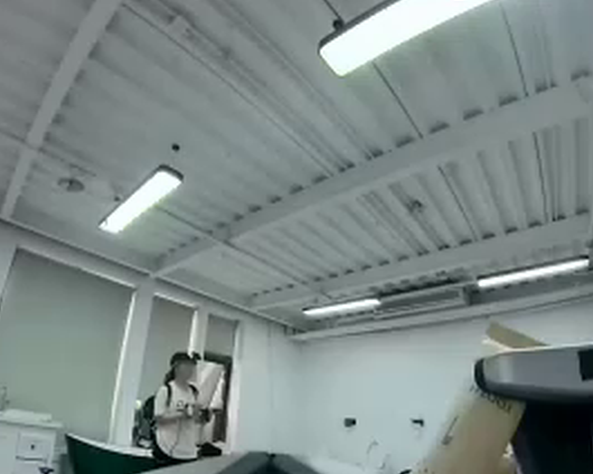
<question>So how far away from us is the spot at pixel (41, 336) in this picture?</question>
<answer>~2.97 metres</answer>
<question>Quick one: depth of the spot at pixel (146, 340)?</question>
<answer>~3.92 metres</answer>
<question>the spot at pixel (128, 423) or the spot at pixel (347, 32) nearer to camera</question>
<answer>The spot at pixel (347, 32)</answer>
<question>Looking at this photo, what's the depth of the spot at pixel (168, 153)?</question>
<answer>~2.50 metres</answer>
